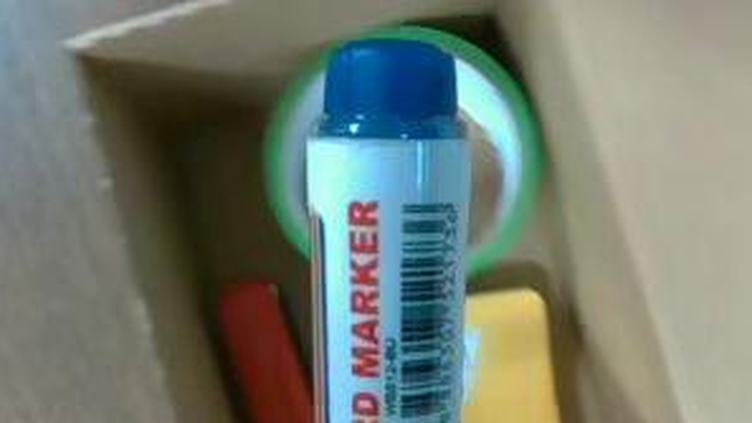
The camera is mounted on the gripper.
What's the end-to-end length of the blue cap? Use a full sentence. -> In real life, the blue cap is about 1.2 cm long.
What's the depth to the blue cap? Use a full sentence. -> Along the camera's viewing axis, the blue cap is 7.5 cm out.
